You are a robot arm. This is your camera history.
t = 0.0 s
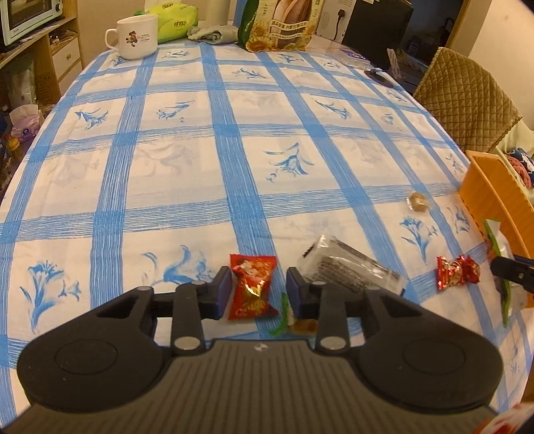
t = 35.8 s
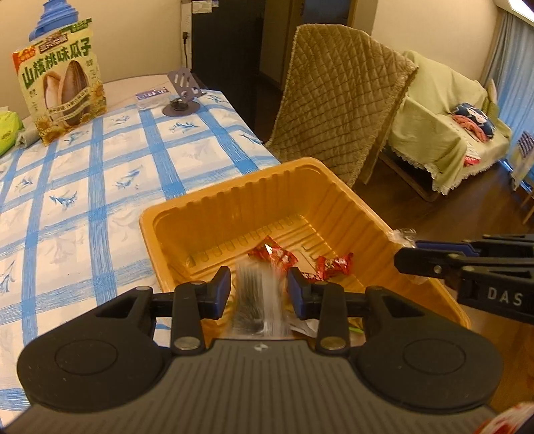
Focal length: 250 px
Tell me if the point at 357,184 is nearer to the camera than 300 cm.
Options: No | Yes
Yes
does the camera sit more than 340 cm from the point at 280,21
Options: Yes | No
No
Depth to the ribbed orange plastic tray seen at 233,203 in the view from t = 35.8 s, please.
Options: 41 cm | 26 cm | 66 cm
26 cm
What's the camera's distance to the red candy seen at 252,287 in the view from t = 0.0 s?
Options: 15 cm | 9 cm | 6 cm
15 cm
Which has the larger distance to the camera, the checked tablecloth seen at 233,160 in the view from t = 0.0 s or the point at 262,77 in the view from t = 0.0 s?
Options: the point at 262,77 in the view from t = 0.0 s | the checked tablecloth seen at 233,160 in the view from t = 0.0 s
the point at 262,77 in the view from t = 0.0 s
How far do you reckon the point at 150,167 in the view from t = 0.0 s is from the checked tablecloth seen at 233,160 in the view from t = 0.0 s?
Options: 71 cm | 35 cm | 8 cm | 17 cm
8 cm
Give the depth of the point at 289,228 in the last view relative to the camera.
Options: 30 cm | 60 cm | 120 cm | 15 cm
30 cm
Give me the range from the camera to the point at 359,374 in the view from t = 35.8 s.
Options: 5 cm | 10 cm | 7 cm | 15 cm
5 cm
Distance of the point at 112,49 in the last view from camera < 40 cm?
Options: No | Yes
No
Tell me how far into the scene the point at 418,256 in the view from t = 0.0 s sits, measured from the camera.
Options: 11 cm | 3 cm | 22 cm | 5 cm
22 cm
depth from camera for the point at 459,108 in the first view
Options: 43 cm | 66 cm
66 cm
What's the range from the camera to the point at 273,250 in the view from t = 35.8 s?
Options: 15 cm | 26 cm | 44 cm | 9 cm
26 cm
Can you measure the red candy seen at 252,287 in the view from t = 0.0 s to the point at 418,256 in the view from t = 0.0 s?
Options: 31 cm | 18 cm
18 cm
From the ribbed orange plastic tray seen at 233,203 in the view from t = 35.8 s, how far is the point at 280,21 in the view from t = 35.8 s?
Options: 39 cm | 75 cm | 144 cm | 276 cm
276 cm
